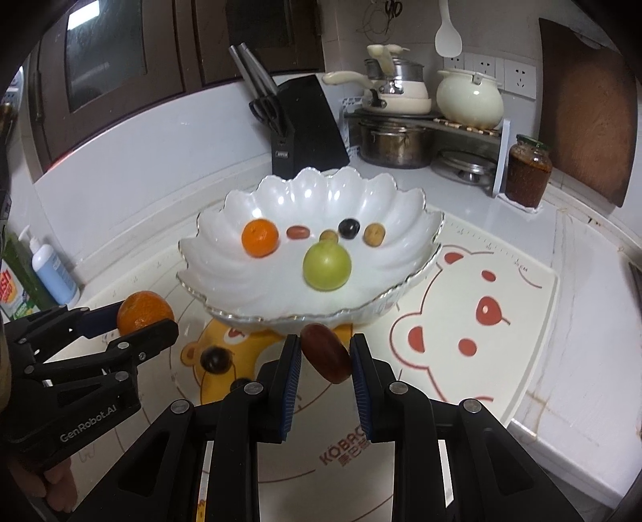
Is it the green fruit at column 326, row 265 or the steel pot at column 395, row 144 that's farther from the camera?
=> The steel pot
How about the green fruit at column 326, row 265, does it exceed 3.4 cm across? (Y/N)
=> Y
